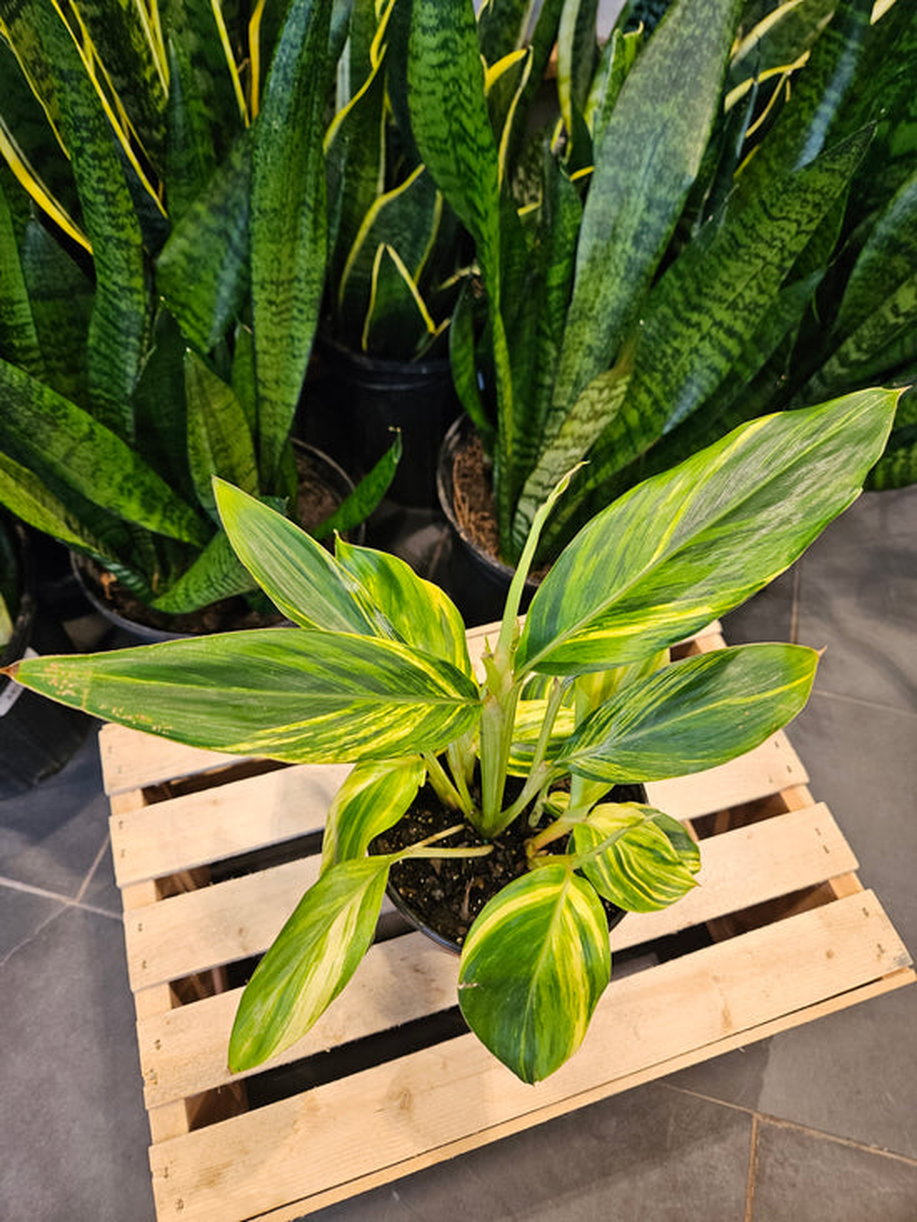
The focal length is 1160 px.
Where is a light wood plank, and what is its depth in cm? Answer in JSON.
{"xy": [434, 971], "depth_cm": 82.2}
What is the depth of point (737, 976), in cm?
82.7
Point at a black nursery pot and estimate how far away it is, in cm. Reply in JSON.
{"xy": [461, 876], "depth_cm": 77.1}
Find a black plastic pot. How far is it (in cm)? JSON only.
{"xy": [162, 621], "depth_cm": 100.5}
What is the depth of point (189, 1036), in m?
0.782
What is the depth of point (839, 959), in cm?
83.9
